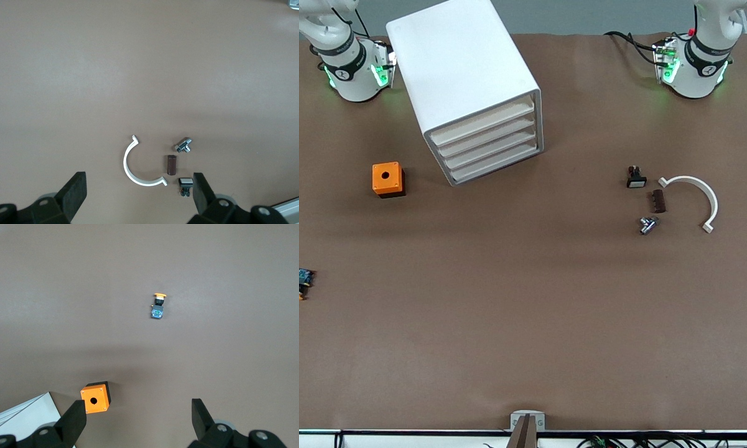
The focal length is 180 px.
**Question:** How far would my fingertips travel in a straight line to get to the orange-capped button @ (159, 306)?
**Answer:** 432 mm.

